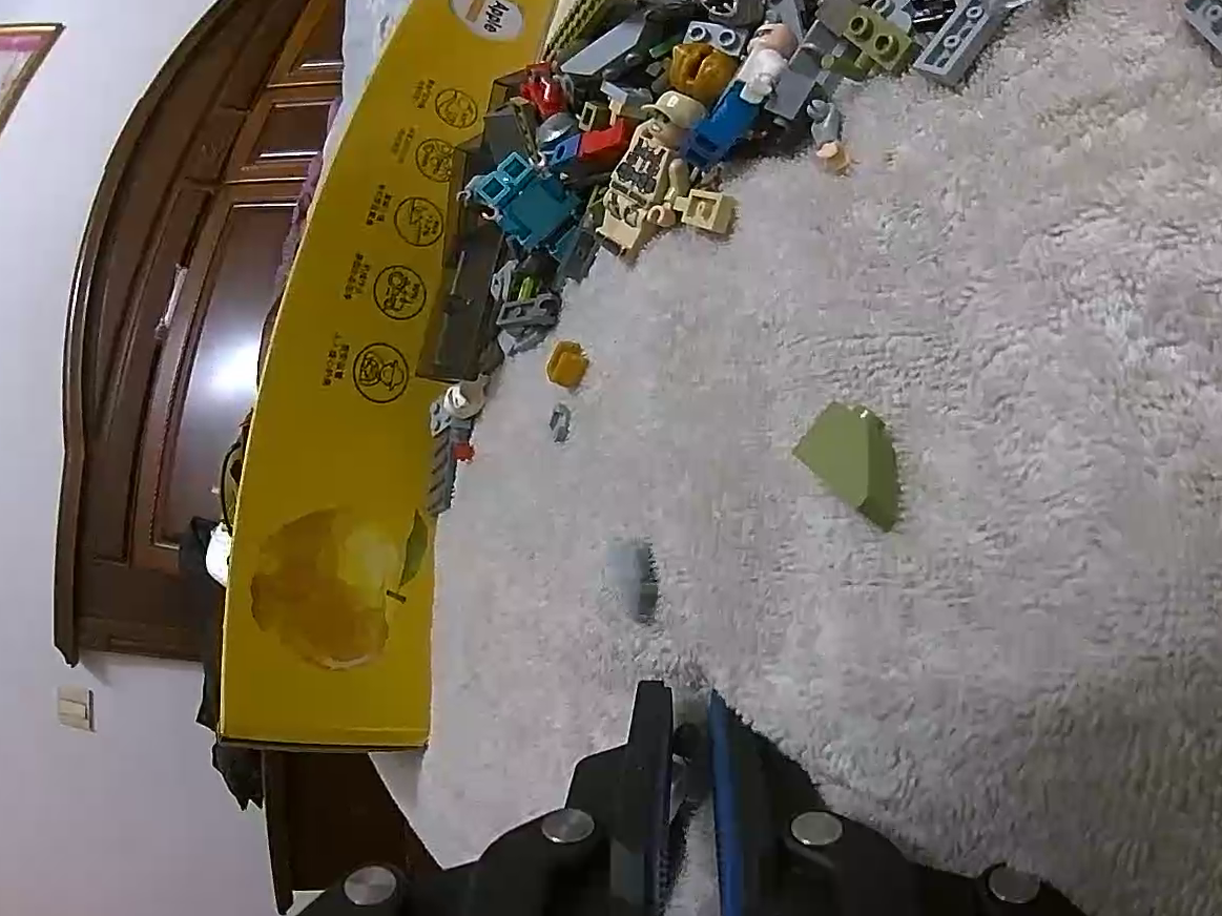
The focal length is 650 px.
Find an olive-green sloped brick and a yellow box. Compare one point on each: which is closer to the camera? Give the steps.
Olive-green sloped brick: pixel (855, 463), depth ≈ 8.1 cm
Yellow box: pixel (336, 459), depth ≈ 23.5 cm
Depths: 8.1 < 23.5
Closer to the camera: olive-green sloped brick
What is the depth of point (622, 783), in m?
0.090
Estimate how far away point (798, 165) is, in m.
0.104
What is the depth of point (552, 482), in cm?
16.9
